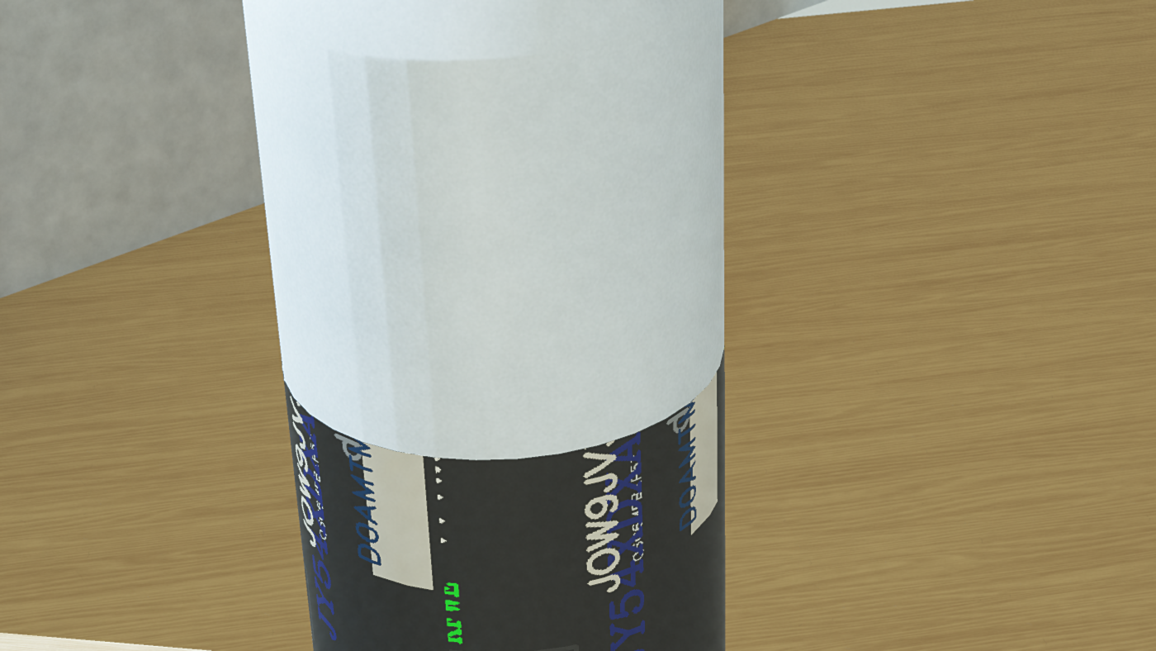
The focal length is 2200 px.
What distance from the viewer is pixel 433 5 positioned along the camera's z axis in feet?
1.198

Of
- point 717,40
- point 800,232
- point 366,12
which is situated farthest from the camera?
point 800,232

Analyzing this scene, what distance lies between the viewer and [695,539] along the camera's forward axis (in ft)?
1.420

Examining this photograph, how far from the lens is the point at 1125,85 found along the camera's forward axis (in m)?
4.706

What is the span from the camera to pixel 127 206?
161.56 inches

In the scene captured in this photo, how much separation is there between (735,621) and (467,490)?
266.3 centimetres

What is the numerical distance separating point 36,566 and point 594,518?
2925 mm

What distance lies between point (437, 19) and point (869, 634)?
8.864 ft

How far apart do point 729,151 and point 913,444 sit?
1185 mm

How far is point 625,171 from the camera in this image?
0.382 meters

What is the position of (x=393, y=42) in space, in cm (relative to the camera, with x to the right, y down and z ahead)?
(-3.1, -4.7, 36.7)

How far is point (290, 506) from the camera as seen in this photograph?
131.05 inches

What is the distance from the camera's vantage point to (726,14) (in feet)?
16.474

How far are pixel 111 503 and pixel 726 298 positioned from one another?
3.786ft

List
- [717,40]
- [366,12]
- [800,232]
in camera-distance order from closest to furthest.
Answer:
[366,12] < [717,40] < [800,232]

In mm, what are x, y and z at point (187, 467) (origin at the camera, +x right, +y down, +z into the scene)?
(-610, 221, 3441)

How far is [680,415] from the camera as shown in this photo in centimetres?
41.5

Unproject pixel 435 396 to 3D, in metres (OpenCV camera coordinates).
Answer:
(-0.026, 0.013, 0.396)

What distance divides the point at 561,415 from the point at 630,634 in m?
0.054

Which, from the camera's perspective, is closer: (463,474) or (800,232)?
(463,474)

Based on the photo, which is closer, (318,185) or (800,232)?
(318,185)

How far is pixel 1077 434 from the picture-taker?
343.8 centimetres
